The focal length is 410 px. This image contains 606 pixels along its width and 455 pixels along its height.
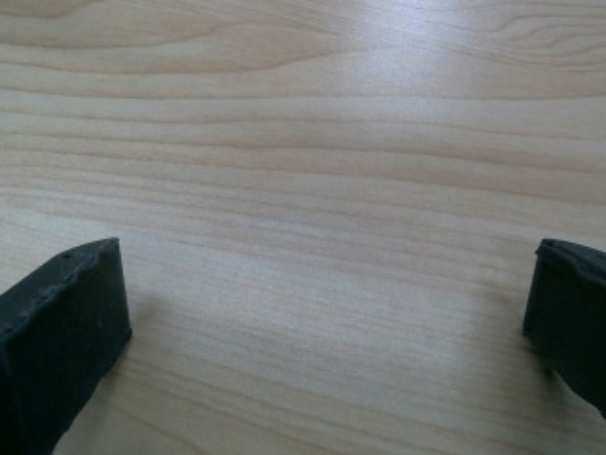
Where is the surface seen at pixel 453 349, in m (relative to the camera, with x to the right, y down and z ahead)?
(0.034, 0.028, 0.095)

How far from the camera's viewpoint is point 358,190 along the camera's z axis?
114mm

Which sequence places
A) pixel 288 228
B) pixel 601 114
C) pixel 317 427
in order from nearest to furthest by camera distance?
pixel 317 427, pixel 288 228, pixel 601 114

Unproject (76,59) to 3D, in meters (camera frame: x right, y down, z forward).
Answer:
(-0.076, -0.056, 0.134)

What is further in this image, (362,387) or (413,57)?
(413,57)

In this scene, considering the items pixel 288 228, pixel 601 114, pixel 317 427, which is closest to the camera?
pixel 317 427

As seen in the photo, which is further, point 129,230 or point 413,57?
point 413,57

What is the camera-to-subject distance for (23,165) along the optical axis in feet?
0.376

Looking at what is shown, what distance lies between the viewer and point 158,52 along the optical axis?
0.137 m

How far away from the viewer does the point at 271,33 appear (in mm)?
142

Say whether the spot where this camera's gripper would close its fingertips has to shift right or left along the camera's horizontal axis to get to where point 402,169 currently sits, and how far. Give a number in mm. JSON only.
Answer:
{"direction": "right", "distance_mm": 23}

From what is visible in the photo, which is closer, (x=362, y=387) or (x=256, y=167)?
(x=362, y=387)

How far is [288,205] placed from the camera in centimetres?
11.1

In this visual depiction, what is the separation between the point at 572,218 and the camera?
0.112 meters

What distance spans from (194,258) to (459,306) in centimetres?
6.6

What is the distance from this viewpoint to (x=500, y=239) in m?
0.108

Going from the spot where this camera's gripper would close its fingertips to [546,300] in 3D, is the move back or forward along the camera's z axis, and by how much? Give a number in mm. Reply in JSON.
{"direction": "back", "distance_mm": 33}

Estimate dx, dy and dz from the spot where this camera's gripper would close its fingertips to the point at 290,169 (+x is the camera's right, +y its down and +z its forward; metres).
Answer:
(-0.009, -0.023, 0.004)

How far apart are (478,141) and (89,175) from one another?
0.113 metres

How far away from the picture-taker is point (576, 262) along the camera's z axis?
7.3 cm

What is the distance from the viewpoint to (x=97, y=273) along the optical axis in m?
0.072

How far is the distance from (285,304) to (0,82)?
11.8cm

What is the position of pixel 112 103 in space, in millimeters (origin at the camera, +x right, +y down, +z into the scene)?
(-59, -39, 126)

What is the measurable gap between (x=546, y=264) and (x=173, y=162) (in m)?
0.095

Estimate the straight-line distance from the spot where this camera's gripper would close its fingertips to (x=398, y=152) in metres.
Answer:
0.037

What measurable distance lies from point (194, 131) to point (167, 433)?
0.265 feet

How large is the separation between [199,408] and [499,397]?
65mm
